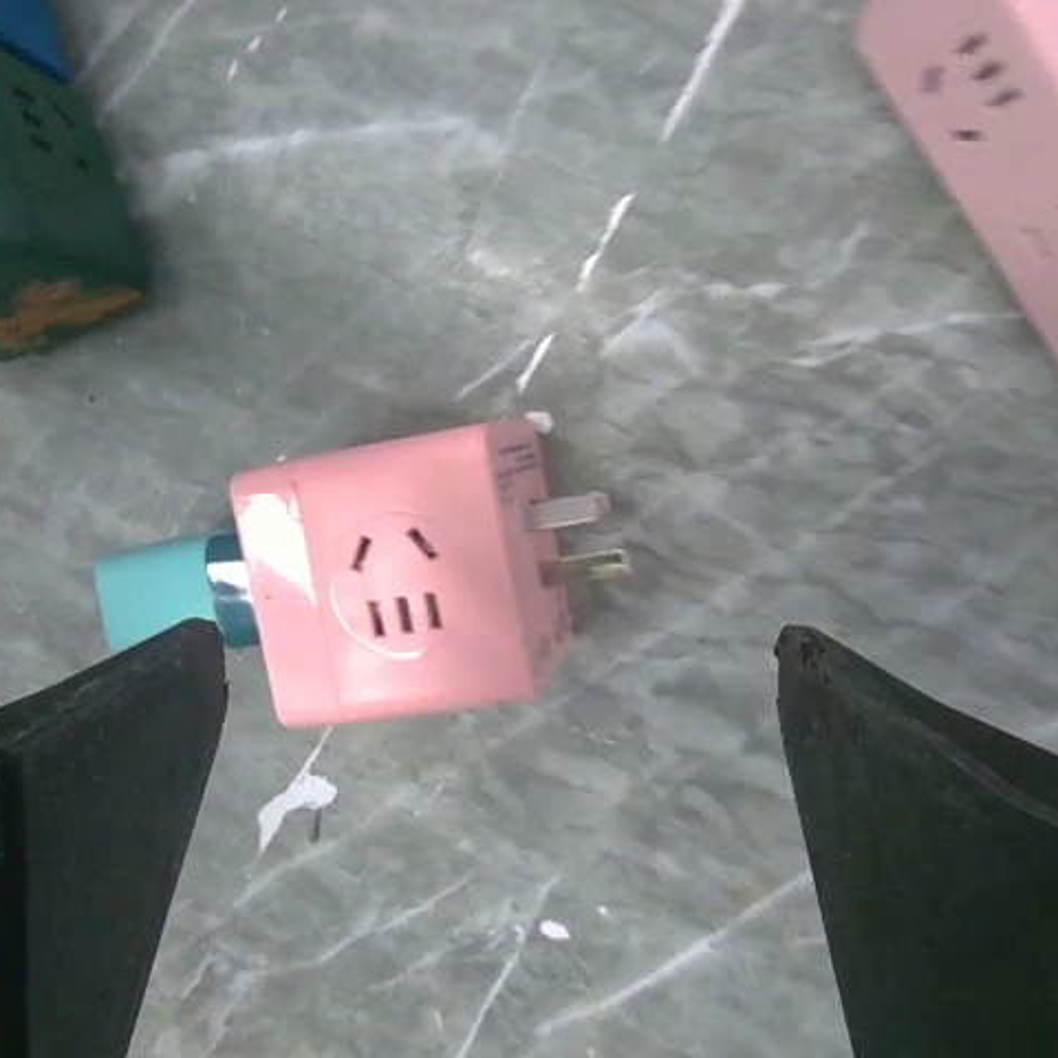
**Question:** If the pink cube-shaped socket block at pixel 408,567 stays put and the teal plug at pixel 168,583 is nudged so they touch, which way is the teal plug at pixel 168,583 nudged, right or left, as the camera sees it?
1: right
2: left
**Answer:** 1

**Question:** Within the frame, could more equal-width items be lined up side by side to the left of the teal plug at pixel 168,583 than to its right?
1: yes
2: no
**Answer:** 2

